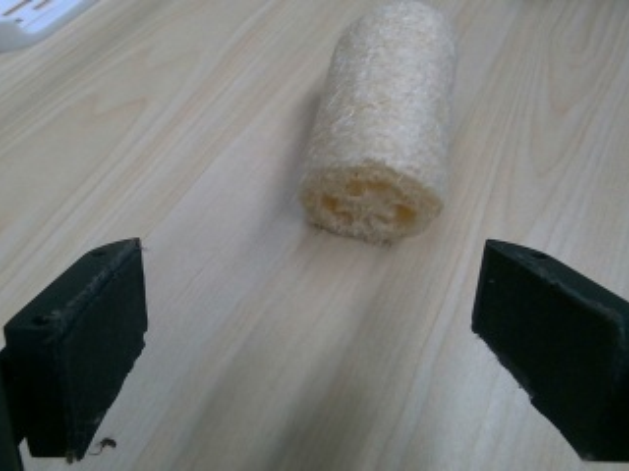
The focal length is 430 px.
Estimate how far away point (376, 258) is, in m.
0.16
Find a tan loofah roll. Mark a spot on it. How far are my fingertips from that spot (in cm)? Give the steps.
Where the fingertips would meet: pixel (309, 264), depth ≈ 11.4 cm
Tan loofah roll: pixel (372, 191), depth ≈ 13.3 cm
Ahead = object depth − fingertip depth = 13.3 − 11.4 = 1.9 cm
Right of the fingertips ≈ 2.1 cm
Down from the fingertips ≈ -2.1 cm
Distance = √(ahead² + right² + down²) = √(1.9² + 2.1² + (-2.1)²) = 3.5 cm
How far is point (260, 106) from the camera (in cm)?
19.6
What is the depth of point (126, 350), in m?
0.08
